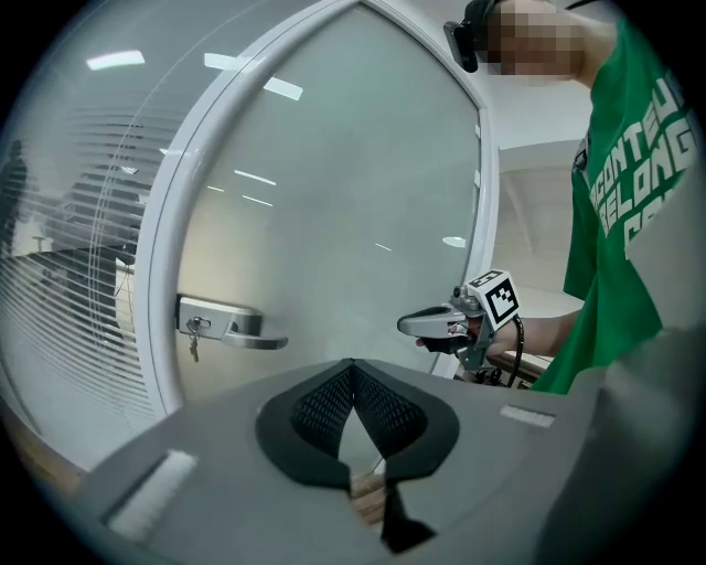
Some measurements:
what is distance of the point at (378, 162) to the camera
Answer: 370 millimeters
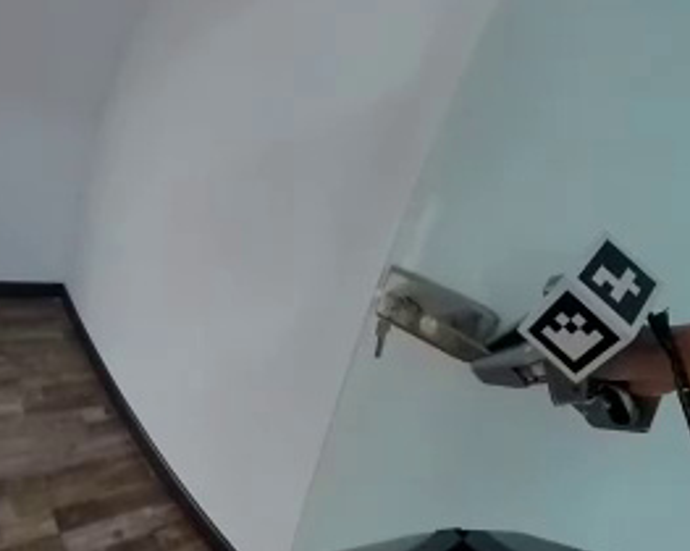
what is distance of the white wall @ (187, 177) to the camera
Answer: 1237 millimeters
